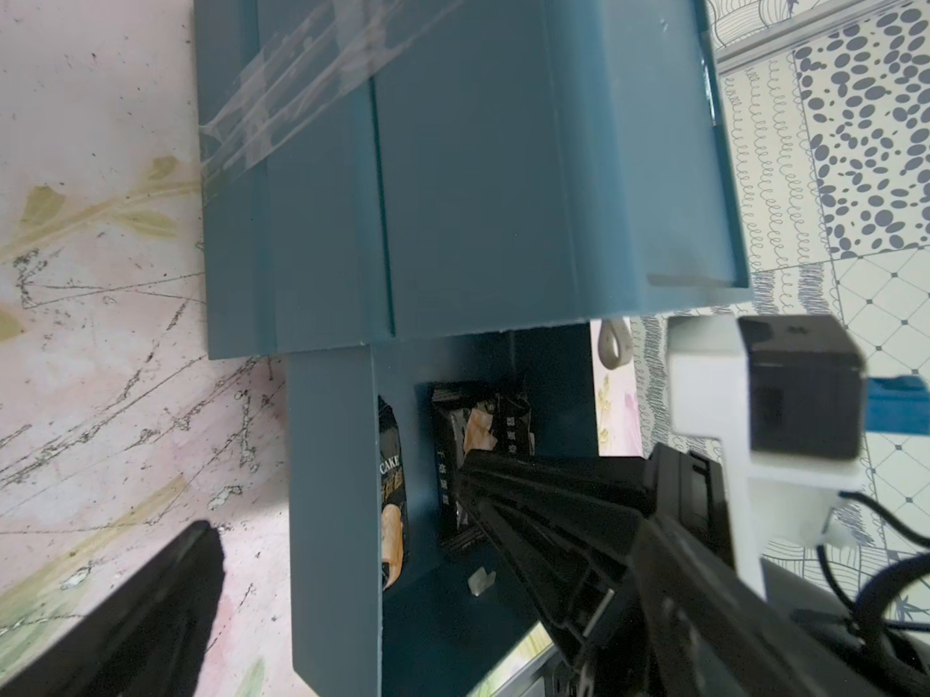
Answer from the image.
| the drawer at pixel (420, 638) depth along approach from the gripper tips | 6.6cm |
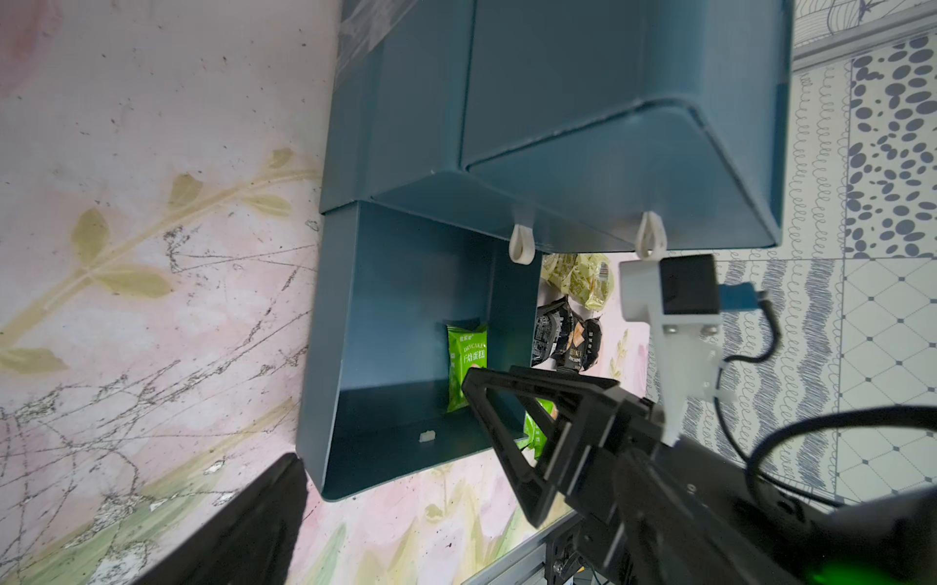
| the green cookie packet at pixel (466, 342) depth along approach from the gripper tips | 19.0cm |
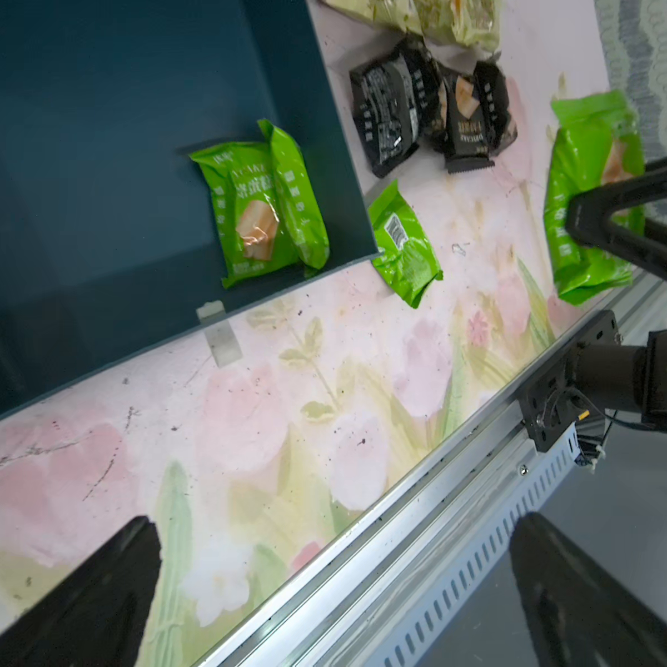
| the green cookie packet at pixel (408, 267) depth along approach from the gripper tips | 20.0cm |
